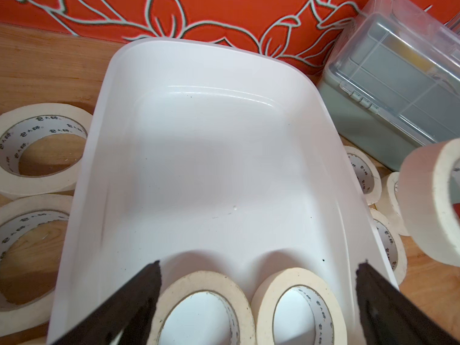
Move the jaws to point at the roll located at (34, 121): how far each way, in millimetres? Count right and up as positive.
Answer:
-271, 11
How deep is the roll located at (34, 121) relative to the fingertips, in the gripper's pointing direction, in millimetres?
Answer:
180
